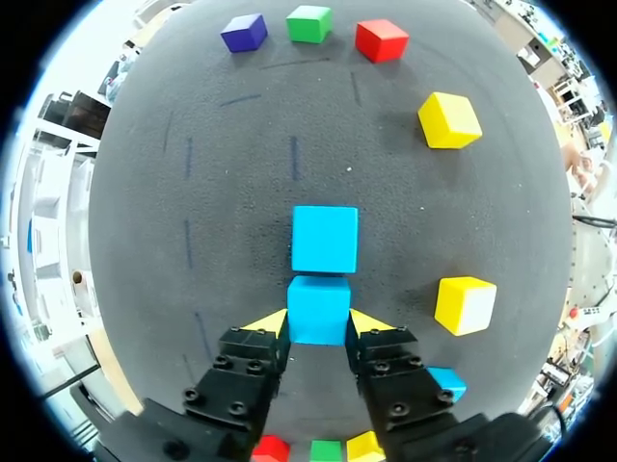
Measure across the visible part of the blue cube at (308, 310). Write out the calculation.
Physical span ≈ 3.0 cm
Edges: (287, 309), (348, 312)
Span in pixels = √((348 - 287)² + (312 - 309)²) = 61 px
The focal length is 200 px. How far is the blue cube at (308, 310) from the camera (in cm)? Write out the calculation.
Depth = focal length × physical span / span in pixels = 200 × 3.0 / 61 = 9.8 cm
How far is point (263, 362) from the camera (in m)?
0.065
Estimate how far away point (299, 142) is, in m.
0.121
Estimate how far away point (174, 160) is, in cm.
12.7
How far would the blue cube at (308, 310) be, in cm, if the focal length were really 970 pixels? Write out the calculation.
Depth = focal length × physical span / span in pixels = 970 × 3.0 / 61 = 47.7 cm
